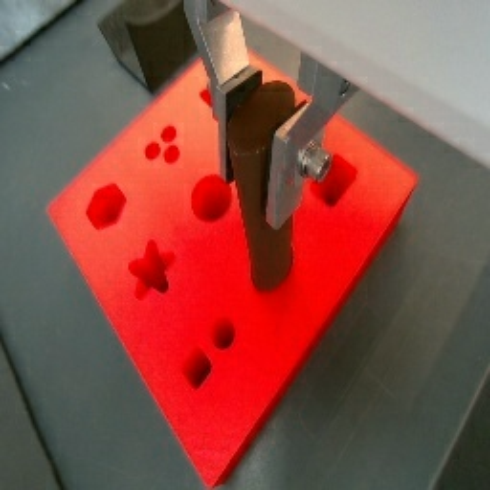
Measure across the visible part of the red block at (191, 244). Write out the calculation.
Actual size ≈ 23.6 cm
Edges: (84, 172), (322, 333)
Size in pixels = √((322 - 84)² + (333 - 172)²) = 287 px
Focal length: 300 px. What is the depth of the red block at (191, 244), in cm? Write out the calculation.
Depth = focal length × actual size / size in pixels = 300 × 23.6 / 287 = 24.7 cm
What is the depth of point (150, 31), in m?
0.343
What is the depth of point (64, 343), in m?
0.274
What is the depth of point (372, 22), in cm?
6.2
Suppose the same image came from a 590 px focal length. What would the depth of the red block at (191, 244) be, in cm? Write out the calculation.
Depth = focal length × actual size / size in pixels = 590 × 23.6 / 287 = 48.5 cm
